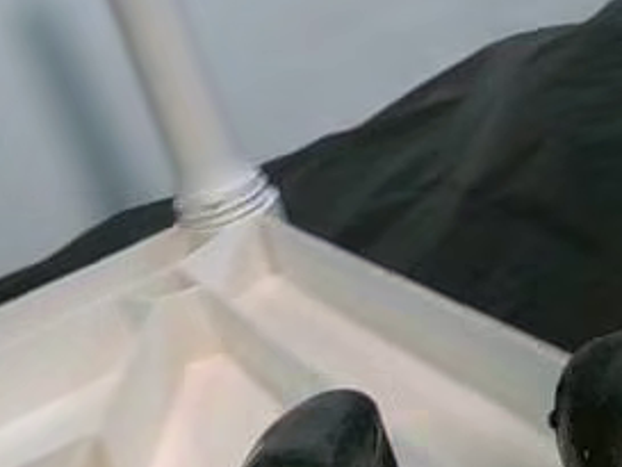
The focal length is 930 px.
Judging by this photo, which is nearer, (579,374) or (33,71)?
(579,374)

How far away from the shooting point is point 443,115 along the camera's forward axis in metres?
0.58

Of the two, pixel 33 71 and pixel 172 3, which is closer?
pixel 172 3

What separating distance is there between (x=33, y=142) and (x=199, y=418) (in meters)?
0.34

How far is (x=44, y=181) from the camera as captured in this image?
0.61 metres

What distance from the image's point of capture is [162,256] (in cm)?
37.4

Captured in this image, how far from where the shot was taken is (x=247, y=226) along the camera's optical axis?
14.48 inches

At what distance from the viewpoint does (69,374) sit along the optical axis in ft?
1.15

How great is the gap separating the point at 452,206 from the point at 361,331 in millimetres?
141

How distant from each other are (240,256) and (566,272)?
0.13 m

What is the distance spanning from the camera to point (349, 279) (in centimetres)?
33.9

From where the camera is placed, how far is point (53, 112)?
0.60m

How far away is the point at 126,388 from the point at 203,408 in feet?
0.09

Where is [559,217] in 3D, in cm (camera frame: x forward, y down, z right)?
(39.9, -0.7, 10.9)

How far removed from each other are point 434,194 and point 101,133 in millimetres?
248

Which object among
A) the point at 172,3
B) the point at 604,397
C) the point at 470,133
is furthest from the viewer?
the point at 470,133

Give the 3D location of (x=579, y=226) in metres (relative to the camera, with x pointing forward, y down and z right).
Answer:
(0.386, -0.003, 0.114)

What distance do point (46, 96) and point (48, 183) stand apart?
0.05 m

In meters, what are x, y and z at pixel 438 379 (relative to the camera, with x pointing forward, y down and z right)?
(0.289, 0.046, 0.041)

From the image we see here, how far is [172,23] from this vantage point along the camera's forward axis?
1.186ft

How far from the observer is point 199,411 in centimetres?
31.4

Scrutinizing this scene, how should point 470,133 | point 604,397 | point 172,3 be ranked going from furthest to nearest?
point 470,133 > point 172,3 > point 604,397
